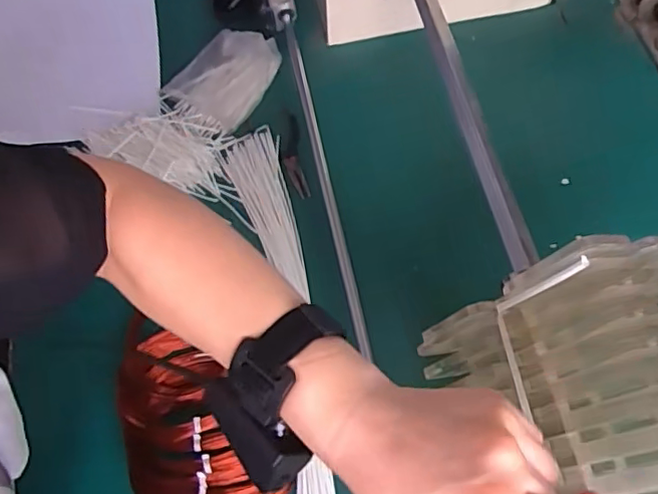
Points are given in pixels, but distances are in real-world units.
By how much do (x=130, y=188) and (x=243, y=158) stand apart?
1.230 feet

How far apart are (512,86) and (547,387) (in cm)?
49.5

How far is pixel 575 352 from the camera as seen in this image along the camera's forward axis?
0.362 meters

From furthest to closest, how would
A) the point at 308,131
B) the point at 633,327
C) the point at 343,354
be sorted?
the point at 308,131 → the point at 633,327 → the point at 343,354

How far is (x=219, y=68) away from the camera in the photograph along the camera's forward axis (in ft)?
2.455

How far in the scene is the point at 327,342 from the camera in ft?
0.977

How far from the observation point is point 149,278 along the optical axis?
0.314m

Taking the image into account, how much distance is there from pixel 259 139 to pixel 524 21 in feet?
1.326

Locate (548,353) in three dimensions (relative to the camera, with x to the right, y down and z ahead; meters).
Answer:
(0.141, 0.069, 0.371)

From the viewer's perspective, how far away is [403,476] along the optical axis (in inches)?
10.14

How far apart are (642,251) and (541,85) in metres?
0.427

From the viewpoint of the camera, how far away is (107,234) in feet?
1.040

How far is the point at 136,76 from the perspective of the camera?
95.0 centimetres

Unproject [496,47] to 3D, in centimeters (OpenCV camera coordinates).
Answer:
(22.3, -26.6, 77.0)

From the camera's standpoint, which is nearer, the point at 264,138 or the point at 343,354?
the point at 343,354

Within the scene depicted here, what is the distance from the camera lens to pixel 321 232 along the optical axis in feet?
2.215

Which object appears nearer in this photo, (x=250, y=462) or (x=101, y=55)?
(x=250, y=462)

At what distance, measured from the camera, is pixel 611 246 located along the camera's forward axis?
34.8 centimetres

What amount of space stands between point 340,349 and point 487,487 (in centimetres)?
9.7

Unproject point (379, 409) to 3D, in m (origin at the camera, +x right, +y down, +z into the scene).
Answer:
(0.024, 0.078, 0.277)

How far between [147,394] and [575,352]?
39.4cm

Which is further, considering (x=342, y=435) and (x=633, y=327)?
(x=633, y=327)

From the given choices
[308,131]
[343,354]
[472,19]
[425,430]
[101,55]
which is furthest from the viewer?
[101,55]
